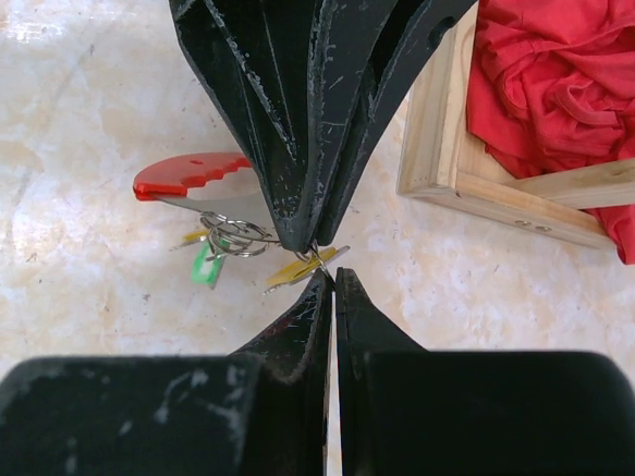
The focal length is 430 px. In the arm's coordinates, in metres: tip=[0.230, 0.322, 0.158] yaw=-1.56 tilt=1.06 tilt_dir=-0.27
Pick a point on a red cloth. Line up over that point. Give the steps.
Red cloth: pixel (582, 64)
Where the gripper would land: (241, 271)
Offset right in the picture ≈ 0.226 m
Offset up in the picture ≈ 0.154 m
Picture right, in the arm's axes = (cos(yaw), sin(yaw)) = (cos(-1.56), sin(-1.56)) = (0.011, -1.000)
Picture up, in the arm's axes = (-sin(yaw), cos(yaw)) = (1.000, 0.011)
Move = offset right * picture right + offset up * picture up = 0.226 * (0.011, -1.000) + 0.154 * (1.000, 0.011) = (0.156, -0.224) m
New position = tip + move = (0.230, 0.322) + (0.156, -0.224) = (0.386, 0.098) m
Length of the move = sqrt(0.156^2 + (-0.224)^2) = 0.273 m
Lined up to begin with (within 0.02 m)? 0.273 >= 0.02, so no
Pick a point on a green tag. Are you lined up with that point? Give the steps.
Green tag: pixel (207, 269)
Where the gripper would land: (241, 271)
Offset right in the picture ≈ -0.022 m
Offset up in the picture ≈ 0.001 m
Picture right, in the arm's axes = (cos(yaw), sin(yaw)) = (cos(-1.56), sin(-1.56)) = (0.011, -1.000)
Picture up, in the arm's axes = (-sin(yaw), cos(yaw)) = (1.000, 0.011)
Move = offset right * picture right + offset up * picture up = -0.022 * (0.011, -1.000) + 0.001 * (1.000, 0.011) = (0.001, 0.022) m
New position = tip + move = (0.230, 0.322) + (0.001, 0.022) = (0.231, 0.344) m
Length of the move = sqrt(0.001^2 + 0.022^2) = 0.022 m
Lined up (within 0.02 m)? 0.022 >= 0.02, so no
